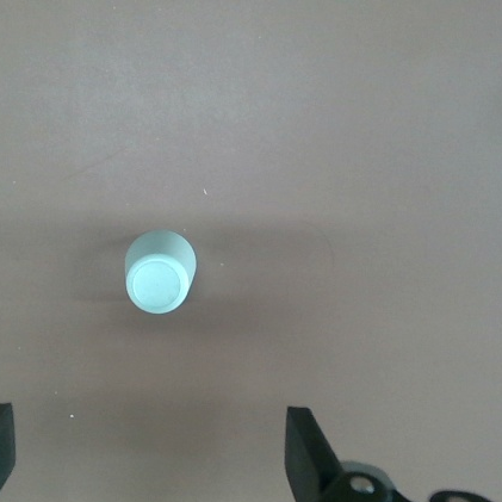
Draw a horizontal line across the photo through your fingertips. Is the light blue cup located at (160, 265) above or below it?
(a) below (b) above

b

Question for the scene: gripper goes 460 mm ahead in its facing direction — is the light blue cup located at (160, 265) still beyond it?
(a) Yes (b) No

b

